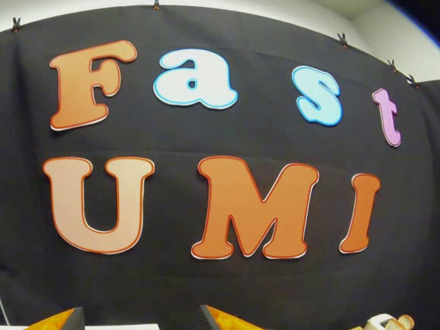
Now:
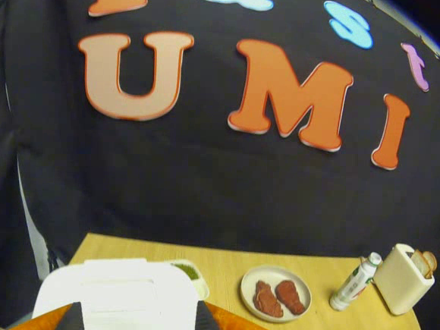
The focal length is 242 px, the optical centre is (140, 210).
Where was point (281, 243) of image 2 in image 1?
out of view
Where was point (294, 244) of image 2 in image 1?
out of view
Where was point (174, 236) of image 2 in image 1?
out of view
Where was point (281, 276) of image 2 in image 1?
out of view
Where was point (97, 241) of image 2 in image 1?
out of view
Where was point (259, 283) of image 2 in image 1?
out of view
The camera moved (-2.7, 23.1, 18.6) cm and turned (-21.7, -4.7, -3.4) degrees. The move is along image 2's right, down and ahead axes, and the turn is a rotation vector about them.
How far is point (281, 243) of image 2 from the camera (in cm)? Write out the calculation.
Match in image 1: out of view, so can't triangulate
Depth ≈ 66.7 cm
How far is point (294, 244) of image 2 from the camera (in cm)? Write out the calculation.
Match in image 1: out of view, so can't triangulate
Depth ≈ 65.6 cm
